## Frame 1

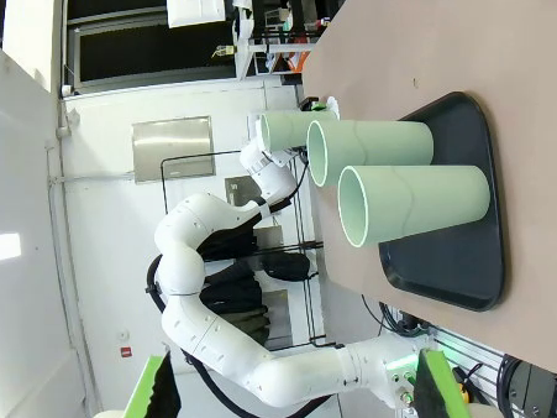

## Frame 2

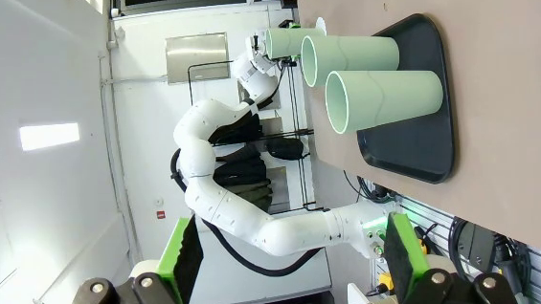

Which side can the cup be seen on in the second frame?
right
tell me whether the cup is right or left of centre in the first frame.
right
